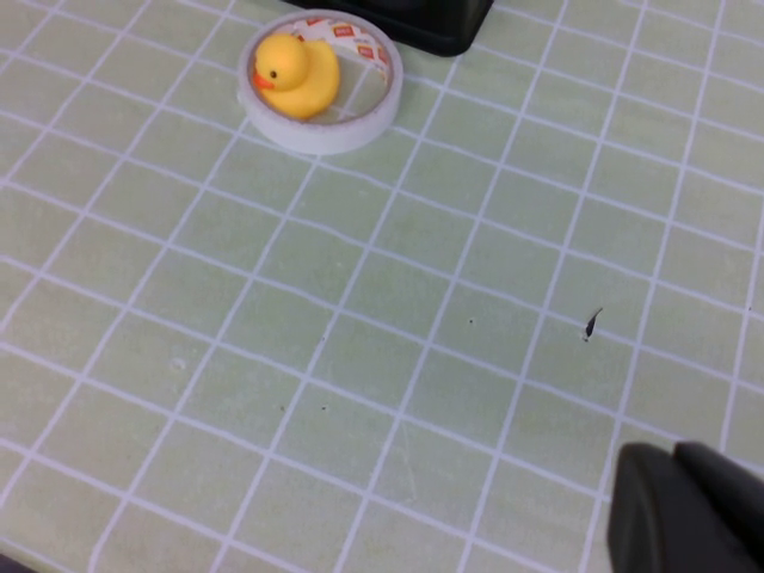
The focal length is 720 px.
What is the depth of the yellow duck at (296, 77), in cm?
41.5
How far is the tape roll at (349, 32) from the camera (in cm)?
40.2
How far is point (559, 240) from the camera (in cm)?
39.5
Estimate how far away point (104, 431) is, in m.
0.33
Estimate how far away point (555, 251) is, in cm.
39.1
